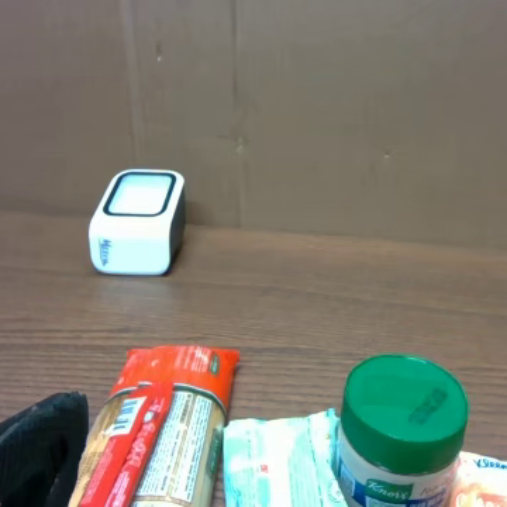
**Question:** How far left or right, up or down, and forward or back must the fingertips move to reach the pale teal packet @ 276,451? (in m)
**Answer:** left by 0.02, down by 0.15, forward by 0.13

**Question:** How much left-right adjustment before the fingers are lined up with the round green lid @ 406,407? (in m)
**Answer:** right by 0.05

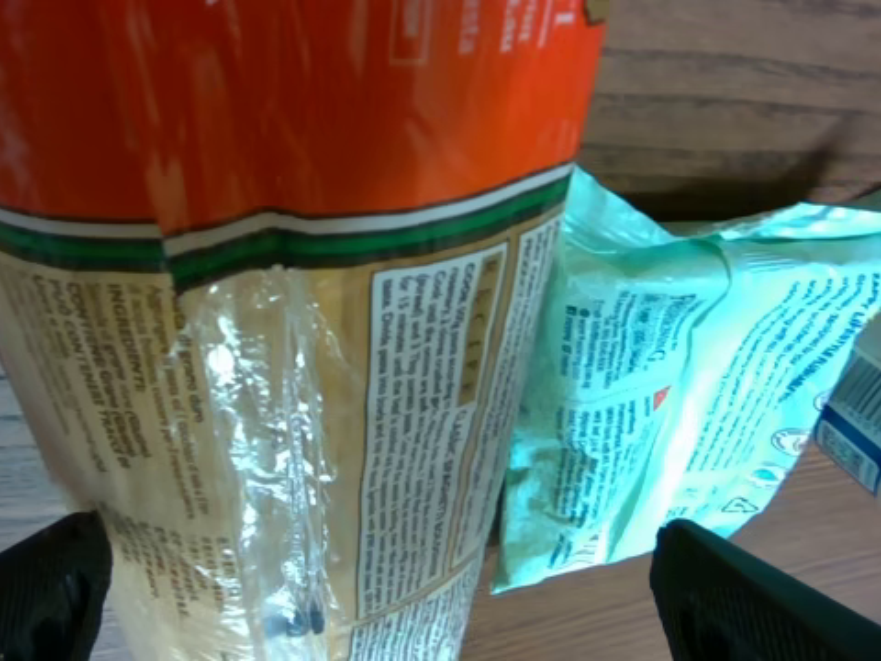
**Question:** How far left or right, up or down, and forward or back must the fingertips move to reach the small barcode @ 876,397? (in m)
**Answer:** right by 0.10, up by 0.01, forward by 0.03

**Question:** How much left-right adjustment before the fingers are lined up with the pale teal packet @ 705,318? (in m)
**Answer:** right by 0.06

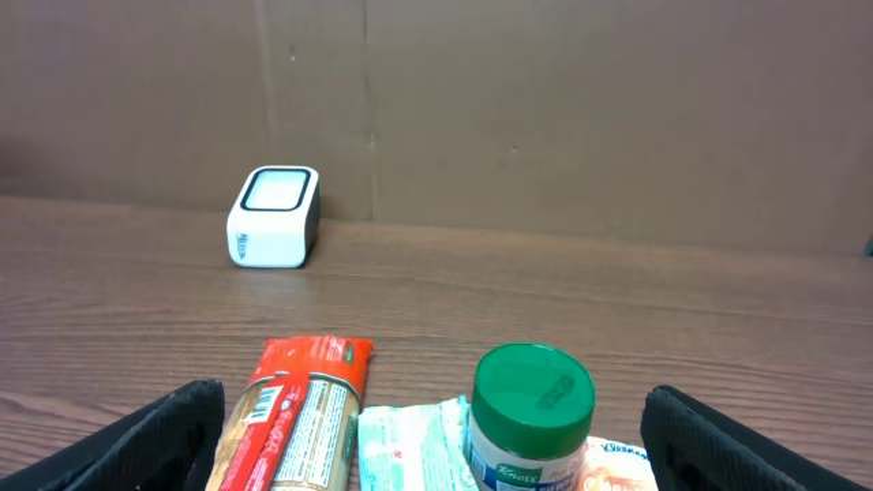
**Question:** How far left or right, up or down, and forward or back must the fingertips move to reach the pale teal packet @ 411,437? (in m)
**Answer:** left by 0.01, down by 0.15, forward by 0.13

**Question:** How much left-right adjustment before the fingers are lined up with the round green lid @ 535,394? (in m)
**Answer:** right by 0.05

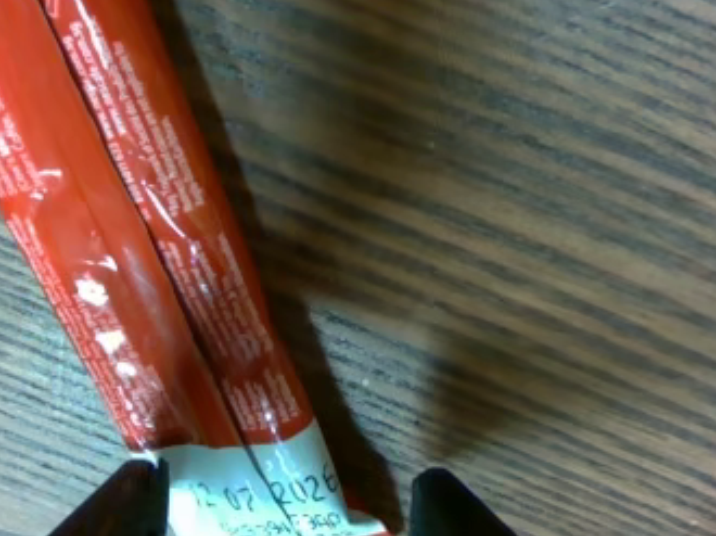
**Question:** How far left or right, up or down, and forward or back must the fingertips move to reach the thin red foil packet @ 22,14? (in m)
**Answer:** left by 0.03, up by 0.06, forward by 0.01

